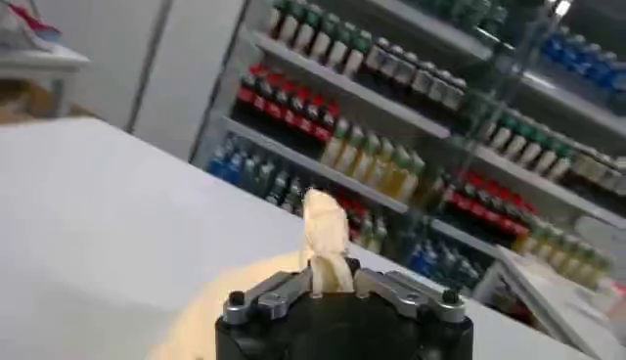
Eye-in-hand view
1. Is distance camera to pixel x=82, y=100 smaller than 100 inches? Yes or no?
Yes
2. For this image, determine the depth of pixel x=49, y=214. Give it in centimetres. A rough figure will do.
Approximately 36 centimetres
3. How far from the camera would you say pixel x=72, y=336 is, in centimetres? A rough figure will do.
Approximately 26 centimetres
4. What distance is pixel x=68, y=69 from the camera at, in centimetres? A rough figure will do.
Approximately 92 centimetres
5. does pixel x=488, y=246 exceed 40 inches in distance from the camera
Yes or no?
Yes
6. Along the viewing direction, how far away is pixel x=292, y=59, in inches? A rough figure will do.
Approximately 51 inches
